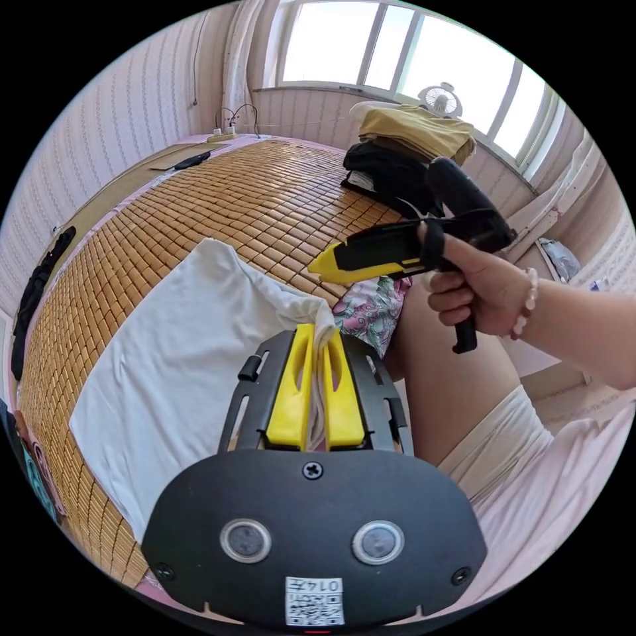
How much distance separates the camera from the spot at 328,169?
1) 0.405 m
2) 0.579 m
2) 0.579 m
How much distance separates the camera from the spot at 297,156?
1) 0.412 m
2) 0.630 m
2) 0.630 m
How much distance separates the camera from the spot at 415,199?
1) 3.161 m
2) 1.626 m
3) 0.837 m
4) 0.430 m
4) 0.430 m
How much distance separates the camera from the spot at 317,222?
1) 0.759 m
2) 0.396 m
2) 0.396 m
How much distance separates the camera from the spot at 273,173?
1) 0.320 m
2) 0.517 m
2) 0.517 m
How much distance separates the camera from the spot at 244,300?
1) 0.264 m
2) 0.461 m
1) 0.264 m
